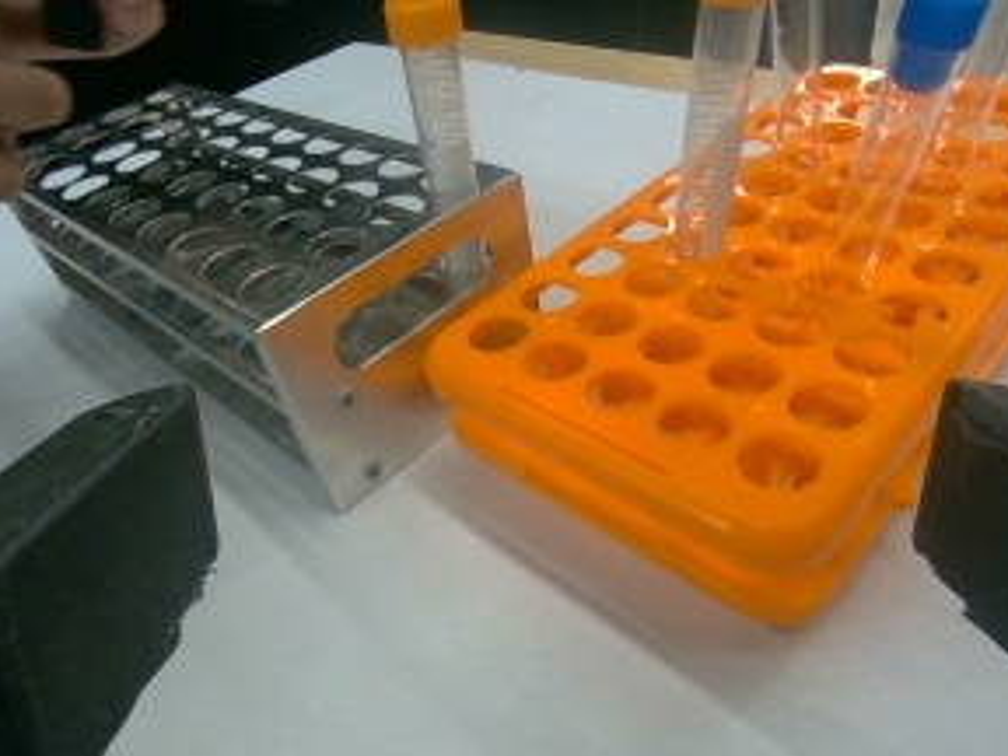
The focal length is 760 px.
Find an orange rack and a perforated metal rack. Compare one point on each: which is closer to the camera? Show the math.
Orange rack: pixel (705, 393), depth: about 18.8 cm
Perforated metal rack: pixel (229, 218), depth: about 25.0 cm
Depths: 18.8 < 25.0
Closer to the camera: orange rack
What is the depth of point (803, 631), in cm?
19.0
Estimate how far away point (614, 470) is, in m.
0.18
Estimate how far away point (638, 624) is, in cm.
19.9
